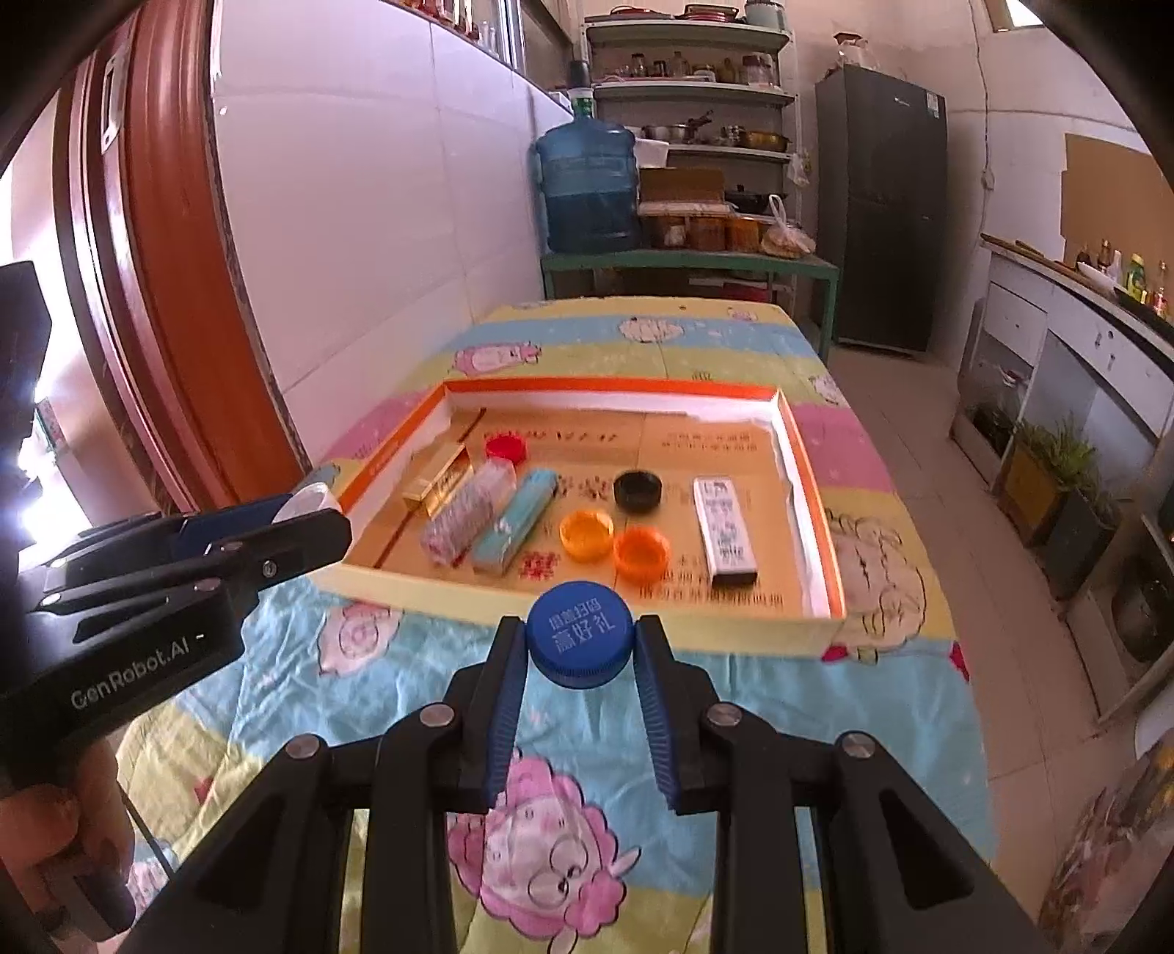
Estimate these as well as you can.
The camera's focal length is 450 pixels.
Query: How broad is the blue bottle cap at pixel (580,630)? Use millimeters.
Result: 29
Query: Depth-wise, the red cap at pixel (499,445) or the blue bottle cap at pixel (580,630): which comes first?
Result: blue bottle cap
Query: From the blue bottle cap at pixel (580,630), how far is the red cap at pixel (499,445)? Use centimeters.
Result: 24.2
